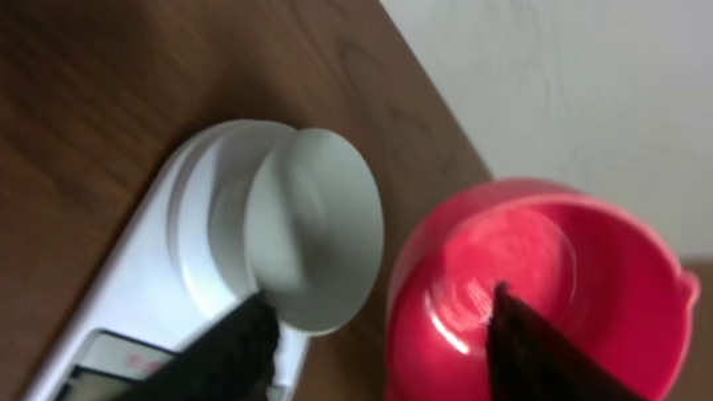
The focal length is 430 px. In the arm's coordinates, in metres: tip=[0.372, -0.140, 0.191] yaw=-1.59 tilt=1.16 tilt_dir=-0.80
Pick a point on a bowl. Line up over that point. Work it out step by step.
Bowl: at (312, 239)
Spot straight below the gripper: (9, 292)
Offset right in the picture: about 0.157 m
Offset up in the picture: about 0.036 m
Picture right, in the arm's axes = (cos(yaw), sin(yaw)) = (cos(-1.59), sin(-1.59)) = (-0.019, -1.000)
Picture up, in the arm's axes = (-sin(yaw), cos(yaw)) = (1.000, -0.019)
Move = offset right * picture right + offset up * picture up = 0.157 * (-0.019, -1.000) + 0.036 * (1.000, -0.019) = (0.033, -0.158) m
Goal = tip + move = (0.372, -0.140) + (0.033, -0.158) = (0.405, -0.298) m
Length of the move = sqrt(0.033^2 + (-0.158)^2) = 0.161 m
Lined up already (within 0.02 m)? 0.161 >= 0.02, so no
